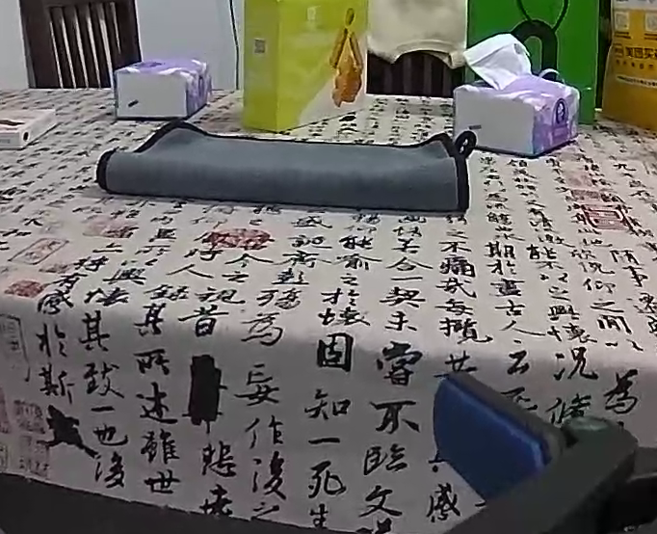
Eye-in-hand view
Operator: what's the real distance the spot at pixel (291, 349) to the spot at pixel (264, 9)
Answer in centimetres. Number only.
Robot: 53
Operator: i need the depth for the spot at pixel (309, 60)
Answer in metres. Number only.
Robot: 0.83
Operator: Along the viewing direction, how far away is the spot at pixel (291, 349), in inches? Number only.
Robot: 14
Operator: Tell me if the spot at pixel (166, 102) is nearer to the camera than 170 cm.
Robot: Yes
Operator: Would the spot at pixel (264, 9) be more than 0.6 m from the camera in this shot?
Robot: Yes
